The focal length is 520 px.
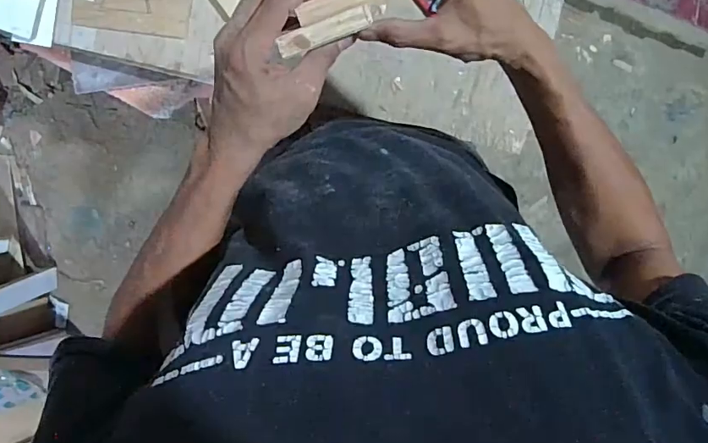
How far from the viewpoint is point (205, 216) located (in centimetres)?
38.1

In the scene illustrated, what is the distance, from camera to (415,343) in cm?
24.5

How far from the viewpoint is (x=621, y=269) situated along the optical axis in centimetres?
39.7

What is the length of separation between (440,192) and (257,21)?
0.171m

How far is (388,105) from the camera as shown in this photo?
69.1 centimetres

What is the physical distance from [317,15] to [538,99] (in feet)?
0.600

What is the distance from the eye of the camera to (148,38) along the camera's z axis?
0.638 m

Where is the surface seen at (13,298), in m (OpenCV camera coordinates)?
(-1.157, 0.318, 1.518)

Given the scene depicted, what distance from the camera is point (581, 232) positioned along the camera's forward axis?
42.2 centimetres

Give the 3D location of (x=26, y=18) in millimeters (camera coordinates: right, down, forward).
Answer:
(-465, -273, 591)

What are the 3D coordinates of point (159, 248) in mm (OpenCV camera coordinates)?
(-151, 25, 390)

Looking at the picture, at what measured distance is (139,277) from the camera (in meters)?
0.393

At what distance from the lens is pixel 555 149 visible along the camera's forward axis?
1.318 feet

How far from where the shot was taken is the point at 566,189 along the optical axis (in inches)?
16.41
